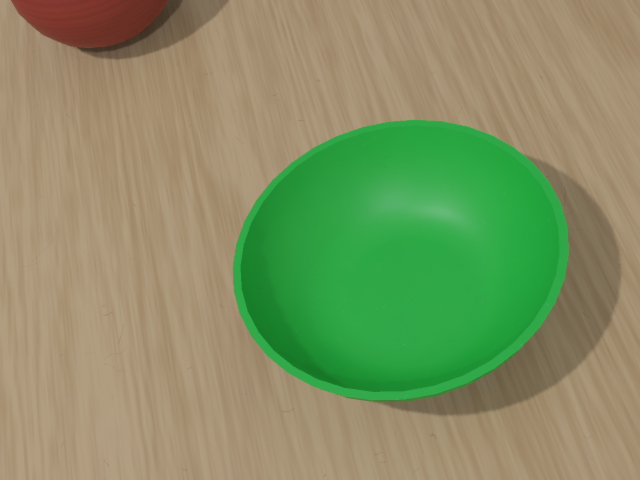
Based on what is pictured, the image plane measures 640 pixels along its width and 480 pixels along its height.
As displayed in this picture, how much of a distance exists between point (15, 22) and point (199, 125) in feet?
0.450

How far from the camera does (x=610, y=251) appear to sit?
396mm

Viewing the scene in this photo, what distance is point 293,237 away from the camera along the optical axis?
1.343ft

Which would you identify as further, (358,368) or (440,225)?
(440,225)

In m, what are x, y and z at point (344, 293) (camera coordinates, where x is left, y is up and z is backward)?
(-0.009, -0.020, -0.405)

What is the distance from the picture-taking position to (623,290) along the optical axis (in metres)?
0.386

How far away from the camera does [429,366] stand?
37.8 cm

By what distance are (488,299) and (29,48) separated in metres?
0.276

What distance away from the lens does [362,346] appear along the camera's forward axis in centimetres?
39.0

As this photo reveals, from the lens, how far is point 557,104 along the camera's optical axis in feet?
1.449

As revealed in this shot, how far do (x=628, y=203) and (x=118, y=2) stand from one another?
0.237m

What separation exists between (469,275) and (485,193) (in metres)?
0.032

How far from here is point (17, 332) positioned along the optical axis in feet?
1.414

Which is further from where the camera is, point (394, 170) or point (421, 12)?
point (421, 12)

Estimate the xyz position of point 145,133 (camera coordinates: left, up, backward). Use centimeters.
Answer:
(7.9, 4.8, -48.1)

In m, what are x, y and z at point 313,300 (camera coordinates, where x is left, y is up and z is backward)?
(0.002, -0.023, -0.403)

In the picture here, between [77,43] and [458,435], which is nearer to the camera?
[458,435]

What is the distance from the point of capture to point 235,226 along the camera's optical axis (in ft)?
1.442

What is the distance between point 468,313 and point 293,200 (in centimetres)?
8.0

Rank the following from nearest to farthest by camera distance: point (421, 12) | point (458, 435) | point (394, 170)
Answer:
point (458, 435)
point (394, 170)
point (421, 12)

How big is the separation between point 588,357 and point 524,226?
5.2cm

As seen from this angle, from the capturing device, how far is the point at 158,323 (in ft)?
1.376

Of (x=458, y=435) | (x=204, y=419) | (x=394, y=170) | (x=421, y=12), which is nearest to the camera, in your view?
(x=458, y=435)
